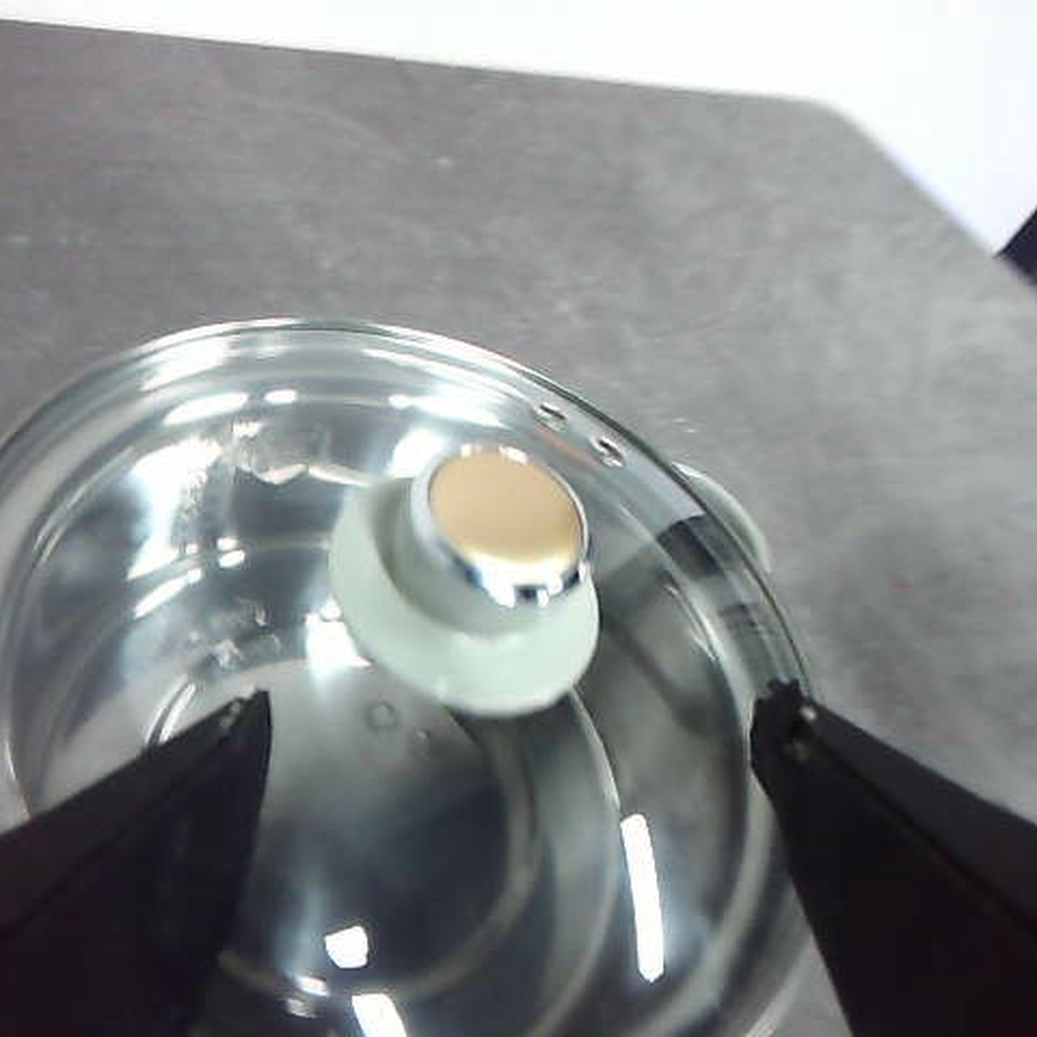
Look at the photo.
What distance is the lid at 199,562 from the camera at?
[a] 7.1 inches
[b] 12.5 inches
b
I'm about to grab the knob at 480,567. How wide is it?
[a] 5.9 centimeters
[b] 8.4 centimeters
a
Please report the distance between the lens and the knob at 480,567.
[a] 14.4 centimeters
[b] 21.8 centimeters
b
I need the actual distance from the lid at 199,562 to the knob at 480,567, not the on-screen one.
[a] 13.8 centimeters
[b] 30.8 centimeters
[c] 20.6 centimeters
a
